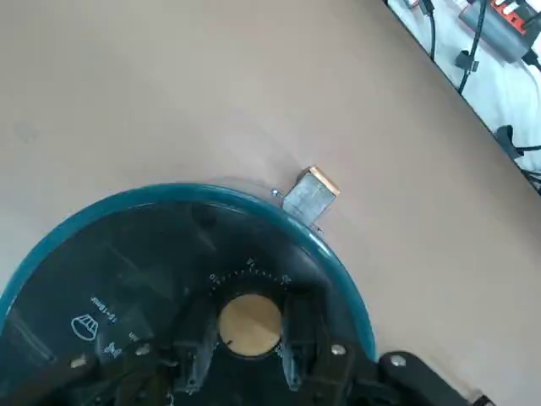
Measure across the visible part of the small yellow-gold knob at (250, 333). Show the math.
Actual size ≈ 3.1 cm
Edge pixels: (250, 293), (250, 357)
Size in the image = 357 − 293 = 64 px
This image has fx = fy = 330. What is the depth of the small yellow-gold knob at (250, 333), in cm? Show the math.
Depth = focal length × actual size ÷ size in the image = 330 × 3.1 ÷ 64 = 16.0 cm
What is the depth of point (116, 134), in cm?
41.9
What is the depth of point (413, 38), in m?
0.42
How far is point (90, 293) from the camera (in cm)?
16.9
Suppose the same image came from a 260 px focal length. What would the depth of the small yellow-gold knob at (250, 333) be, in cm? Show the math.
Depth = focal length × actual size ÷ size in the image = 260 × 3.1 ÷ 64 = 12.6 cm
